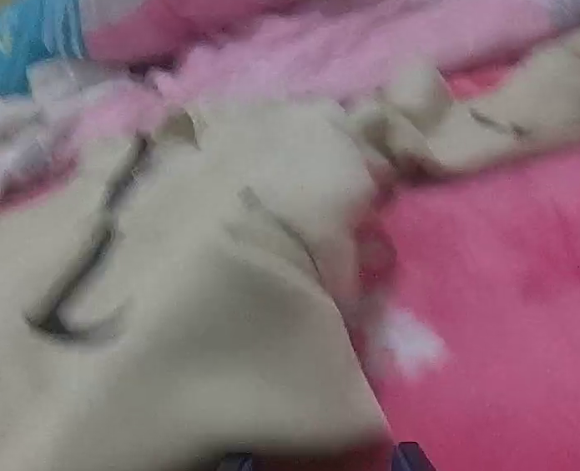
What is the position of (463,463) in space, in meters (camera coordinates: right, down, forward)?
(0.049, 0.063, 0.163)

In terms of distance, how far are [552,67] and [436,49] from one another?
0.23 m

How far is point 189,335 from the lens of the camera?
15.8 centimetres

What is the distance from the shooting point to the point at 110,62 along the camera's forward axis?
3.013 ft

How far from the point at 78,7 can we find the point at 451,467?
34.57 inches

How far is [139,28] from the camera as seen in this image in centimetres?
85.5

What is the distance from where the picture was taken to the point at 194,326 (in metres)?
0.16

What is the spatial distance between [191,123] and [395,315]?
0.42 meters

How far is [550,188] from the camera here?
0.30 metres

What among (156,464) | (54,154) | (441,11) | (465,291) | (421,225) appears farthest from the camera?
(54,154)

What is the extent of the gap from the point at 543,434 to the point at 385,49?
52.0 centimetres

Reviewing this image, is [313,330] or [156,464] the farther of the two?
[313,330]

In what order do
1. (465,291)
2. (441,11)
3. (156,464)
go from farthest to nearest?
1. (441,11)
2. (465,291)
3. (156,464)

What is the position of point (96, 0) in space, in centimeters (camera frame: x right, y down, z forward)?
(-28.1, -34.5, 83.5)

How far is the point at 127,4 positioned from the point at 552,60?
639 millimetres

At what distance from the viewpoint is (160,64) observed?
91.6 cm

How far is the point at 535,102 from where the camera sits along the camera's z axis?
1.216 ft

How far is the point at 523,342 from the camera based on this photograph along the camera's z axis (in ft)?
0.66

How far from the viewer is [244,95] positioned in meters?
0.65

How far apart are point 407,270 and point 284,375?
0.406 ft

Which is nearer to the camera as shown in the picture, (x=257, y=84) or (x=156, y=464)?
(x=156, y=464)

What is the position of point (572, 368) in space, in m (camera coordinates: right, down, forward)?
(0.089, 0.040, 0.180)

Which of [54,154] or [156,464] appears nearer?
[156,464]
